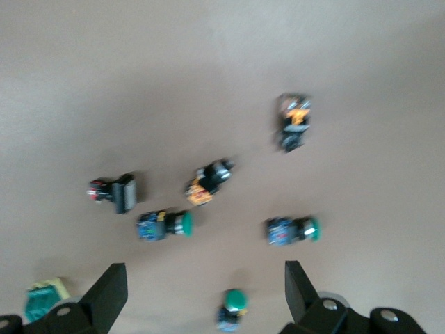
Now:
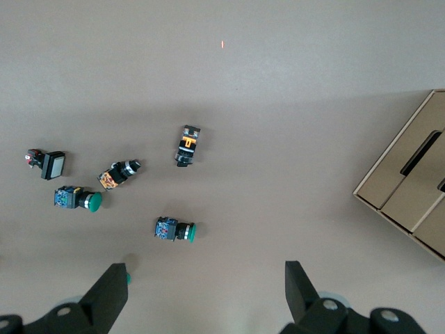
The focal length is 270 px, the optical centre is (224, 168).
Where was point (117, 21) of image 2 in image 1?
out of view
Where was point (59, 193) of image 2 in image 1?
[143, 225]
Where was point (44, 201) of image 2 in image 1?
[123, 237]
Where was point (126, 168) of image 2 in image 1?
[219, 172]
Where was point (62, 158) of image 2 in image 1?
[133, 183]
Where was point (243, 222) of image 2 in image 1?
[372, 198]
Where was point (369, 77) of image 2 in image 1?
out of view
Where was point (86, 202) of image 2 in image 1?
[178, 227]
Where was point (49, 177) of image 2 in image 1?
[126, 210]
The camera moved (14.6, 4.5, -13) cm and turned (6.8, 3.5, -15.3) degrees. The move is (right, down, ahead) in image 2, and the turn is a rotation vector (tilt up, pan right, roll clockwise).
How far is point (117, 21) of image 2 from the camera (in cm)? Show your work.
Match in image 1: out of view, so can't triangulate
Depth ~ 45.5 cm
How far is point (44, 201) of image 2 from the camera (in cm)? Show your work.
Match in image 1: (123, 237)
Lens distortion: small
Corrected for the turn = (123, 237) rotated by (-6.8, -3.5, 15.3) degrees = (80, 241)
Disparity in y = 241 - 201 = 40 px
Pixels from centre = 241 - 168 = 73 px
Depth = (focal length * move down - pixels from centre * move ahead) / disparity = (270 * 4.5 - 73 * (-13)) / 40 = (1215 - (-949)) / 40 = 2164 / 40 = 54.1 cm
